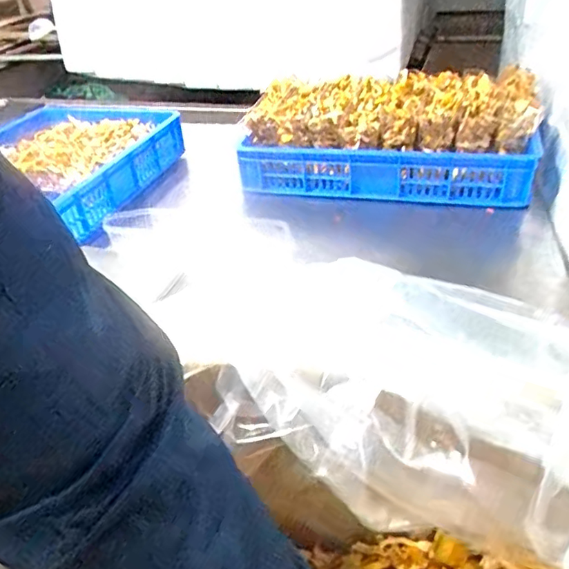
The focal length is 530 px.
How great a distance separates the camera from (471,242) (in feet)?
3.465

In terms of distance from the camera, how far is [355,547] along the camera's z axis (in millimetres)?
528

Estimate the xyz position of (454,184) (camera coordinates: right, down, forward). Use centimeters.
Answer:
(32.7, -19.4, 102.2)

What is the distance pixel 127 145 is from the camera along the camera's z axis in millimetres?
1245

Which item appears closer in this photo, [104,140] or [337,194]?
[337,194]

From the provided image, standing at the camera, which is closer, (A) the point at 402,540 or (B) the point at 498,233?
(A) the point at 402,540

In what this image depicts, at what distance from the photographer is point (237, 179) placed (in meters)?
1.162

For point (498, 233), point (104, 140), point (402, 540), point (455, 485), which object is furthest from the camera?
point (104, 140)

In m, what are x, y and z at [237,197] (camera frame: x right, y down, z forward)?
(-0.106, -0.196, 1.191)

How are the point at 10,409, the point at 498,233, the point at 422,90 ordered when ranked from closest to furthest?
the point at 10,409, the point at 498,233, the point at 422,90

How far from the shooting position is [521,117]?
1087 mm

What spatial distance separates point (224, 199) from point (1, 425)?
103.4 cm

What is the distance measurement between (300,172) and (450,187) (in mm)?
299

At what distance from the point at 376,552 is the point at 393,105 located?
84.9cm

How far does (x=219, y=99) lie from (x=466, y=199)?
1057 millimetres

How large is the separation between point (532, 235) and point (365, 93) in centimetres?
49.1

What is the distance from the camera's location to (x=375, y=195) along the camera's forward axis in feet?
3.532

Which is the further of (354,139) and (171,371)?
(354,139)

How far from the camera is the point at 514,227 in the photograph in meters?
1.000

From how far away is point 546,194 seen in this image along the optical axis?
1.126 metres

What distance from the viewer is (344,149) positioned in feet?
3.389

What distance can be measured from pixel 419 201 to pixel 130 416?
922 mm

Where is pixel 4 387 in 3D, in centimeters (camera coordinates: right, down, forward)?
(-11.3, 4.1, 21.4)
